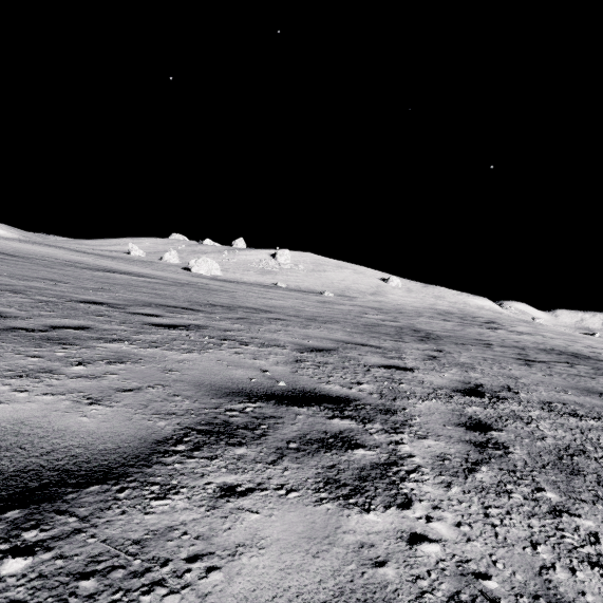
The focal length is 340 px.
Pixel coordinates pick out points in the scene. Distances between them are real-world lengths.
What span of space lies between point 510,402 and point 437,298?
71.8 metres

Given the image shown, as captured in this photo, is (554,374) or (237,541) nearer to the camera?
(237,541)

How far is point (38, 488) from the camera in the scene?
46.3 inches

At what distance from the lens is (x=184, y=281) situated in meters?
22.1

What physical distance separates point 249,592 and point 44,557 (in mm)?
547

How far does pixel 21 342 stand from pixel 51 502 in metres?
2.36

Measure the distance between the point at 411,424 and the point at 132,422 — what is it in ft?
5.84

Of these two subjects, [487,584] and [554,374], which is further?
[554,374]

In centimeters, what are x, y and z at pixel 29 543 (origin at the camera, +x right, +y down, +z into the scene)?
(-74, 66, 95)

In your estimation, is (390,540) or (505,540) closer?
(390,540)

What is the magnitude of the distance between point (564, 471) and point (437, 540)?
1330mm

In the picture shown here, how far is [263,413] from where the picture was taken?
2.16m

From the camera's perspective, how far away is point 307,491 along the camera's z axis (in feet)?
4.52

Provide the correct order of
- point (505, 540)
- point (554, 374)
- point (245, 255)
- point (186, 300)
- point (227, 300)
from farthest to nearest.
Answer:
point (245, 255)
point (227, 300)
point (186, 300)
point (554, 374)
point (505, 540)

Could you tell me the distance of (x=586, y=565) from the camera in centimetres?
116

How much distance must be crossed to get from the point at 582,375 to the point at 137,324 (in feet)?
30.5

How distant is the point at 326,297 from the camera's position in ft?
129

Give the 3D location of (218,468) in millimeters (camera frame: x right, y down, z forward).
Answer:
(-352, 712, 1454)

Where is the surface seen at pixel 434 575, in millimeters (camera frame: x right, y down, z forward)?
(413, 846, 1028)

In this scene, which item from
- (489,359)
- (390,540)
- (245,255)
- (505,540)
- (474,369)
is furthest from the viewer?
(245,255)

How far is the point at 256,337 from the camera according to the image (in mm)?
5268

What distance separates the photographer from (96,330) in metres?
3.90

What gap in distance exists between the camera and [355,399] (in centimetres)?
278
